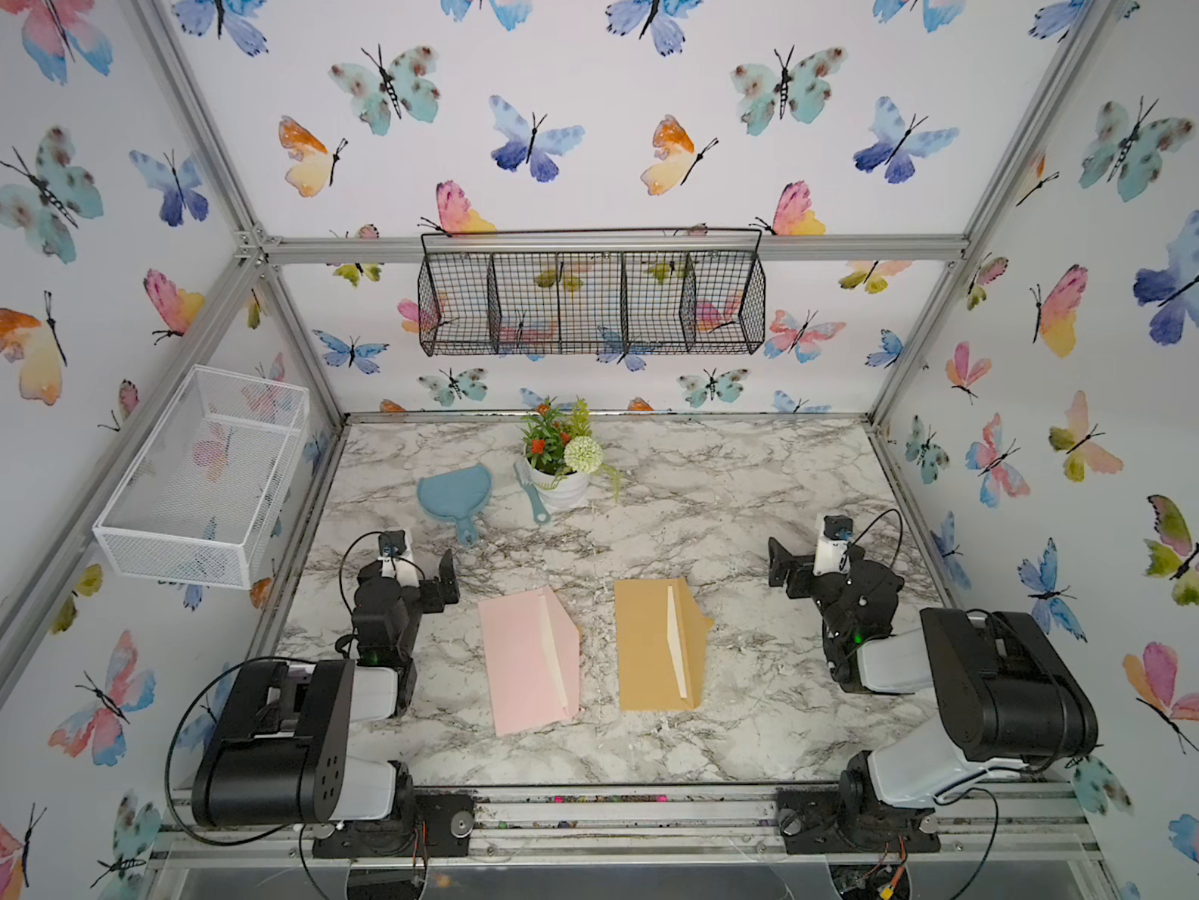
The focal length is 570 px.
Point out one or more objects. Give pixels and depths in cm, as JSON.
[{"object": "white pot with flowers", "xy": [558, 446], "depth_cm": 98.8}, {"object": "aluminium front rail", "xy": [722, 822], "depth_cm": 76.7}]
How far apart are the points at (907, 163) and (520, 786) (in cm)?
108.7
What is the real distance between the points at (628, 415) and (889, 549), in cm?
58.4
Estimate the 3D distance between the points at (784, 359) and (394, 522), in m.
0.836
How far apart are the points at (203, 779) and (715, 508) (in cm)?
86.9
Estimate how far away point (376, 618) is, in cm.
68.3
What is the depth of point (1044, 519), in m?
1.042
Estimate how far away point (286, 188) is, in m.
0.894
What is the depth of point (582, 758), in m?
0.810
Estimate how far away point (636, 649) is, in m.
0.917
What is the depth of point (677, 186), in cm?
90.4
